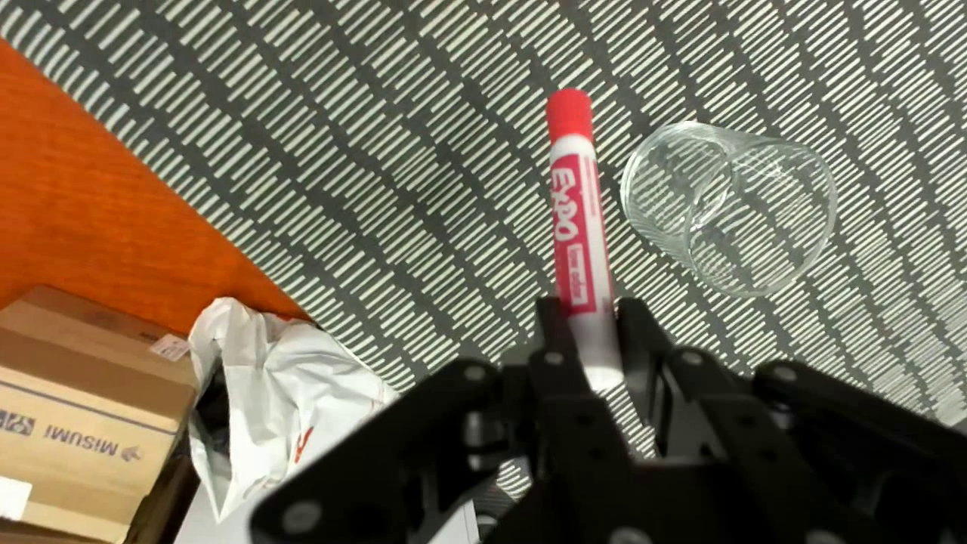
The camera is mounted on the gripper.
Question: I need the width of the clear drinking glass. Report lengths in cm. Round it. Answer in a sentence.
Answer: The real width of the clear drinking glass is roughly 11cm.

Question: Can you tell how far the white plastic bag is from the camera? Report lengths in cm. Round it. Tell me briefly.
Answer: The depth of the white plastic bag is 80cm.

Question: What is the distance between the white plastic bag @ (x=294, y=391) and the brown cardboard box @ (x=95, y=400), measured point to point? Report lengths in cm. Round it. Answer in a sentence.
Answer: Measured point to point, the white plastic bag @ (x=294, y=391) and the brown cardboard box @ (x=95, y=400) are 24cm apart.

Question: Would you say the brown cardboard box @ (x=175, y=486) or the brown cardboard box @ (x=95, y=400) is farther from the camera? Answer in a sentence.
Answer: Between the brown cardboard box @ (x=175, y=486) and the brown cardboard box @ (x=95, y=400), the greater distance from the camera belongs to the brown cardboard box @ (x=175, y=486).

